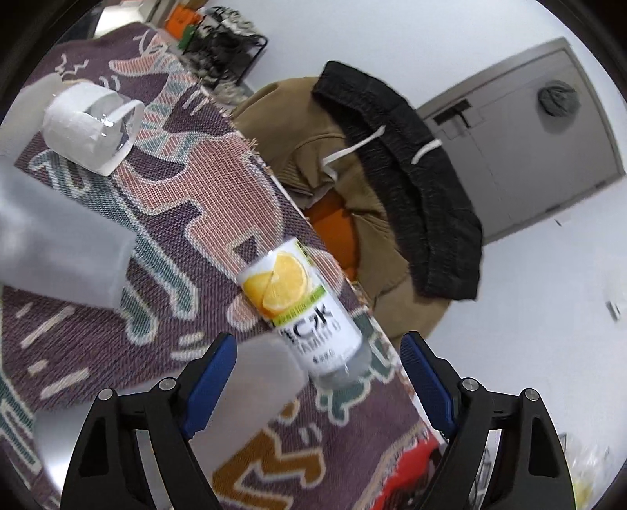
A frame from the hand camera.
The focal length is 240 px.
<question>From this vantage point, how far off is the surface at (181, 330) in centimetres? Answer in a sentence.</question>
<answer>I'd estimate 16.2 cm.</answer>
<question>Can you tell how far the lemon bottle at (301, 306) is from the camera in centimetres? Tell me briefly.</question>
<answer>Close to 17.7 cm.</answer>
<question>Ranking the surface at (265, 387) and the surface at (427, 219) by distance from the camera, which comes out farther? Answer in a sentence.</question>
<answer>The surface at (427, 219) is farther.</answer>
